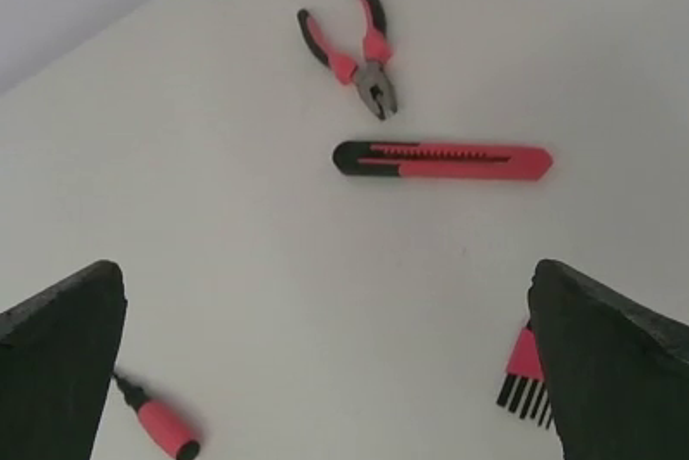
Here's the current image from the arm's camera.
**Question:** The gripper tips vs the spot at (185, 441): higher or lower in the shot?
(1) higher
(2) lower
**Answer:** 1

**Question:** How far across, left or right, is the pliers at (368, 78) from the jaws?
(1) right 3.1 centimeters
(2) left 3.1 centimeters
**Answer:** 1

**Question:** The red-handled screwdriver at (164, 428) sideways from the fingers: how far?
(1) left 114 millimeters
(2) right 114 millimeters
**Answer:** 1

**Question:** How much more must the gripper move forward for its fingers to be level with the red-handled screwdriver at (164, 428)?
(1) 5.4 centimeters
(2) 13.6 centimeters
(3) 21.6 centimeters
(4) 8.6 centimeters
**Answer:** 4

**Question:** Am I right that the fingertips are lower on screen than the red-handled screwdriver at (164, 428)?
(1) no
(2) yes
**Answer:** 1

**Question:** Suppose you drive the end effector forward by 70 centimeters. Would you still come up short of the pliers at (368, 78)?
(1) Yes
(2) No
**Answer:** 2

